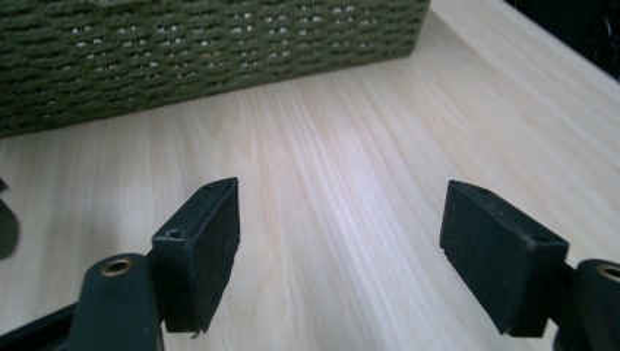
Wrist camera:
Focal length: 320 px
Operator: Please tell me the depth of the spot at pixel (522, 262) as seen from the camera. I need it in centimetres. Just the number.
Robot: 6.5
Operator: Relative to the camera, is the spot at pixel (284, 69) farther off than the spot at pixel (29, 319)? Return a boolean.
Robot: True
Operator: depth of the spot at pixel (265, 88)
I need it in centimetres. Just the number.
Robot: 28.4
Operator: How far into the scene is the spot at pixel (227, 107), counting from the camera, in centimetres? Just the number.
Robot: 27.0
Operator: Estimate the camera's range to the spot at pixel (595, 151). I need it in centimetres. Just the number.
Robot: 24.4
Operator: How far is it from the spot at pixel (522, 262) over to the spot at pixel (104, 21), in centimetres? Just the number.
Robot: 25.4
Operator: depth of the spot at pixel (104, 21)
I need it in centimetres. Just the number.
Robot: 20.4
